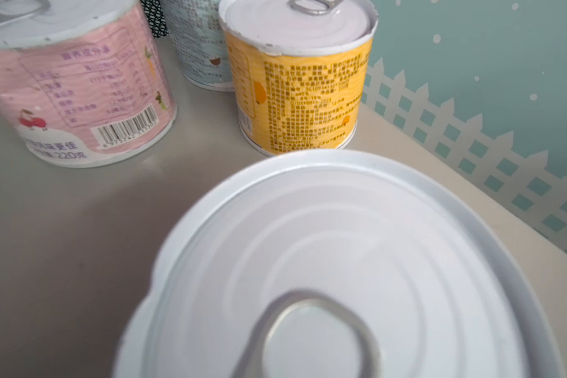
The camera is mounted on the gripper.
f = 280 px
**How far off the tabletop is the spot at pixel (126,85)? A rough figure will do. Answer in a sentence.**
It's 4 centimetres up.

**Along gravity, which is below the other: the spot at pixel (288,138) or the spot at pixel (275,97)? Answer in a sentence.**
The spot at pixel (288,138) is lower.

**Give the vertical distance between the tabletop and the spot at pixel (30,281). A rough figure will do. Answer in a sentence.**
Its height is 0 centimetres.

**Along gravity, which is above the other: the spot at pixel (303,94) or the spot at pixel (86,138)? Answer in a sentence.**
The spot at pixel (303,94) is higher.

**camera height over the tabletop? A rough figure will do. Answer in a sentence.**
It's 11 centimetres up.

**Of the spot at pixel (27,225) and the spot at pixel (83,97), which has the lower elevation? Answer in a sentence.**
It's the spot at pixel (27,225).

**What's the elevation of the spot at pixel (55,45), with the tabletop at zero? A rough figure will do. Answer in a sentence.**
Its height is 6 centimetres.

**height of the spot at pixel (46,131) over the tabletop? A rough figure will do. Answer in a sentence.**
It's 2 centimetres up.

